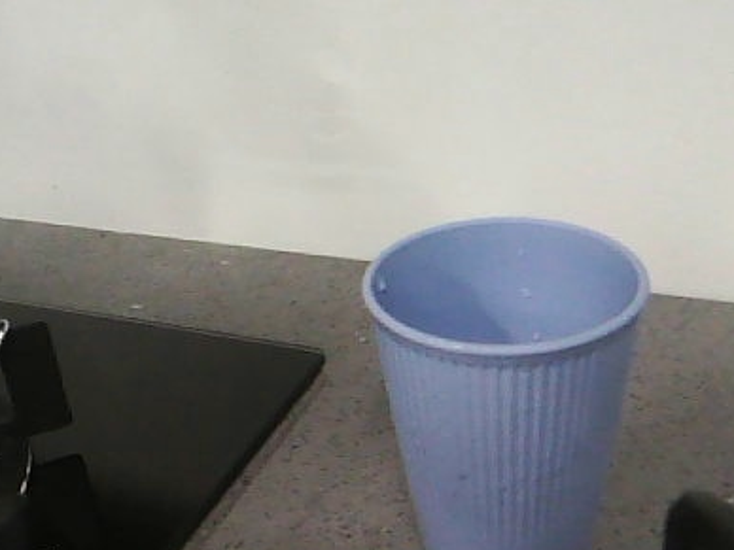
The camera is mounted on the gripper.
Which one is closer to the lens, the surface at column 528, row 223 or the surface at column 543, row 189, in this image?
the surface at column 528, row 223

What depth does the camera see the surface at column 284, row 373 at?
approx. 16.5 inches

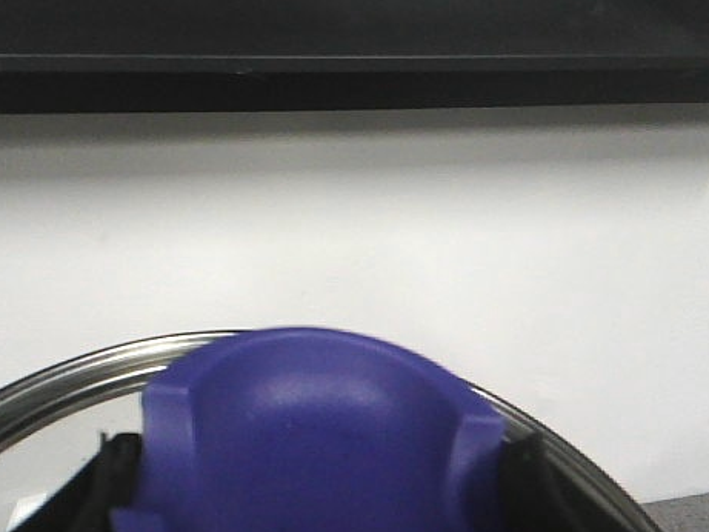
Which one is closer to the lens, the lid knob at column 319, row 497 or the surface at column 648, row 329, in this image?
the lid knob at column 319, row 497

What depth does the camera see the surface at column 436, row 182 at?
approx. 16.2 inches

